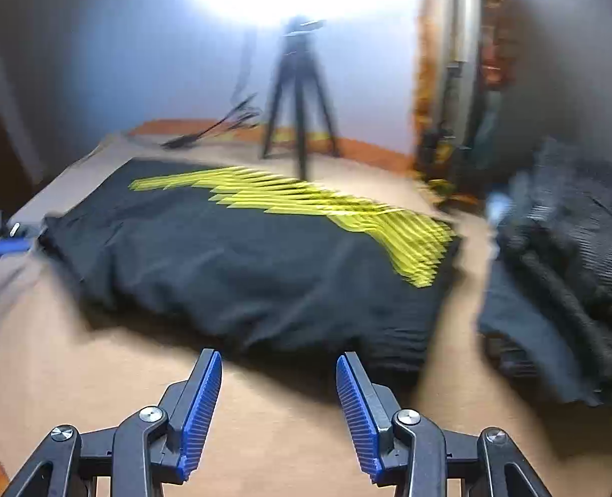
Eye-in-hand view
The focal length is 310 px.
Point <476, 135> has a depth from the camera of 31.4 centimeters.
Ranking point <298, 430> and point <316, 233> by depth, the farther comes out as point <316, 233>.
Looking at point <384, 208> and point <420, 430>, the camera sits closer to point <420, 430>.
